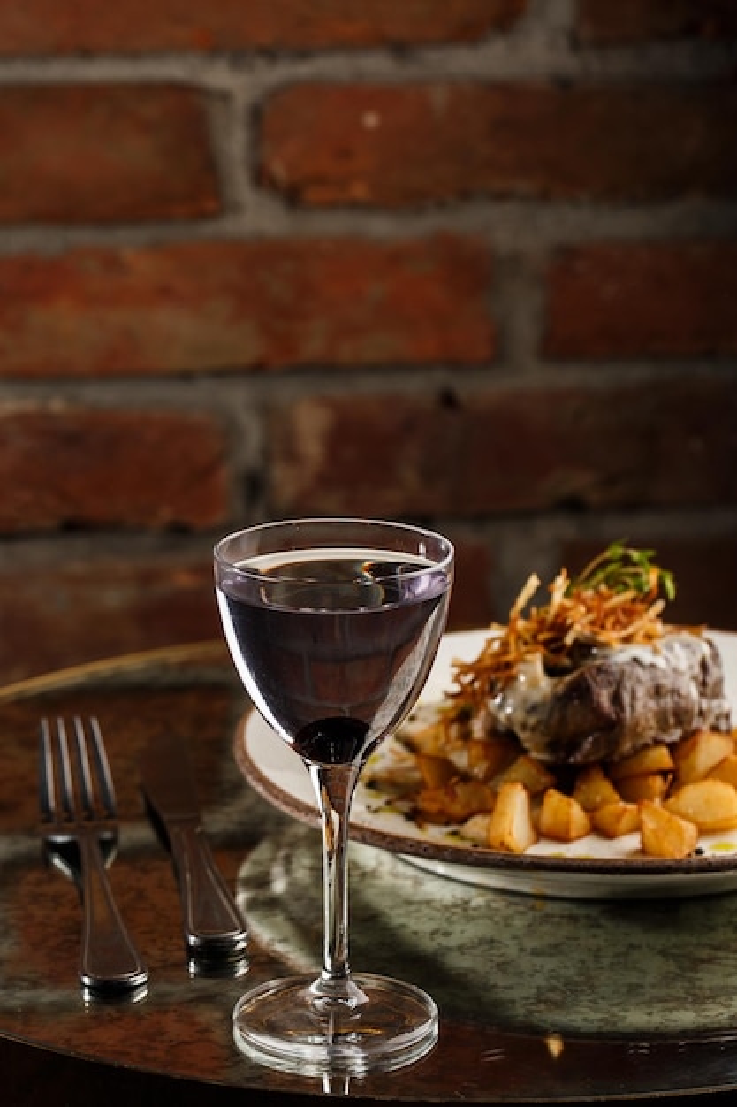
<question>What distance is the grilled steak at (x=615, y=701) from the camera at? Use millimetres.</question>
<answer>994 mm.</answer>
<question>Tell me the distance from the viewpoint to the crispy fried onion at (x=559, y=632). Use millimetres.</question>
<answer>1031 mm.</answer>
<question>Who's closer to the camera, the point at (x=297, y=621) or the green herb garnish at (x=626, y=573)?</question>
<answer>The point at (x=297, y=621).</answer>
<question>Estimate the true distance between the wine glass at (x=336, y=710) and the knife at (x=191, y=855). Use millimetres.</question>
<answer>151 mm.</answer>
